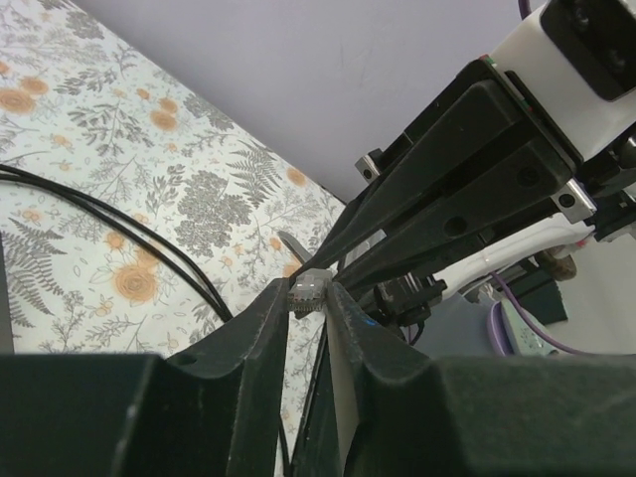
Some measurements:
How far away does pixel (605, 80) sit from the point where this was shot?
5.4 inches.
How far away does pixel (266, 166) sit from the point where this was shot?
26.4 inches.
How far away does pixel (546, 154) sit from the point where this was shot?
5.6 inches.
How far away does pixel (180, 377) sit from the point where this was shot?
1.4 inches.
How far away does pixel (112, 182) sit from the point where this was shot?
18.5 inches.
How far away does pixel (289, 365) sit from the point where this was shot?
18.7 inches.
